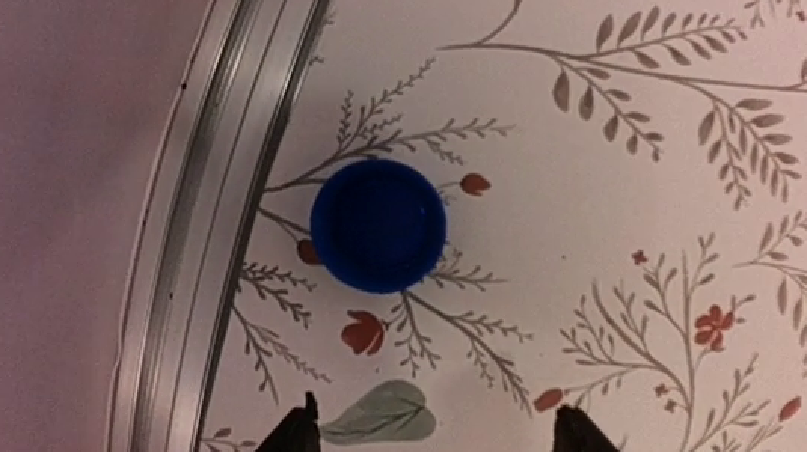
### From the camera's viewpoint, should the bright blue bottle cap located at (380, 228) be moved left or right to close the sideways gap to the metal rail located at (236, 180)?
left

### If the metal rail located at (236, 180) and the bright blue bottle cap located at (380, 228) got mixed up and traded places, where would the metal rail located at (236, 180) sit relative to the bright blue bottle cap located at (380, 228) afterward, right or left?
right

